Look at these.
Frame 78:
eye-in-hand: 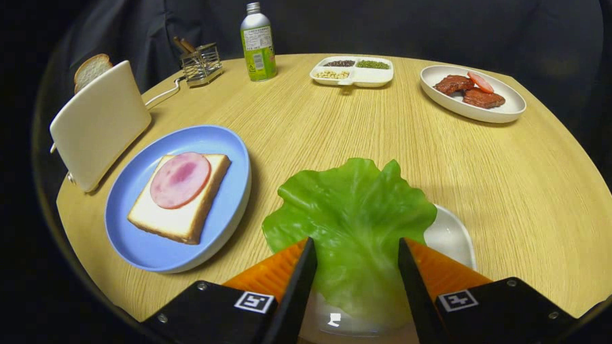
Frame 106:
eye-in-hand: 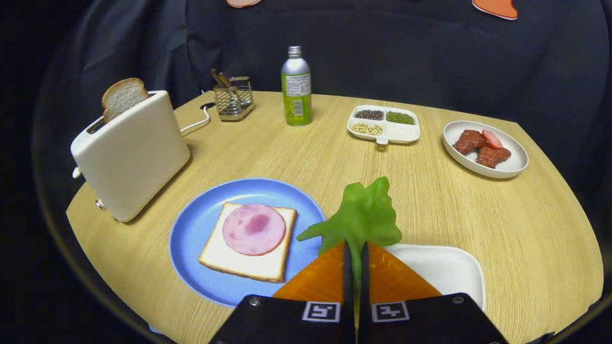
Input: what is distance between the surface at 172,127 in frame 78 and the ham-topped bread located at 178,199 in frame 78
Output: Approx. 0.238 m
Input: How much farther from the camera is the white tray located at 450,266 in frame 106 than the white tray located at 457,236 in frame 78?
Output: 0.058 m
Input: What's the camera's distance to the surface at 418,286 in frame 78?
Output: Approx. 0.082 m
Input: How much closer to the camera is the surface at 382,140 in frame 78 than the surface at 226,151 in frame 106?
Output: 0.189 m
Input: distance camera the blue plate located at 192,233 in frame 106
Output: Approx. 0.258 m
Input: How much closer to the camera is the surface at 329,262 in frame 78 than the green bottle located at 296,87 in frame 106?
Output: 0.287 m
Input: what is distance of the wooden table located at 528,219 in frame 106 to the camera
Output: Approx. 0.208 m
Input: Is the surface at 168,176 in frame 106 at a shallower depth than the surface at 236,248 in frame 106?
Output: No
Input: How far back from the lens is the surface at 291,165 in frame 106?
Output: Approx. 0.385 m
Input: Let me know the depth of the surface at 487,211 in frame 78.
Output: Approx. 0.152 m
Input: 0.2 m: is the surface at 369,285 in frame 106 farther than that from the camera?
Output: No
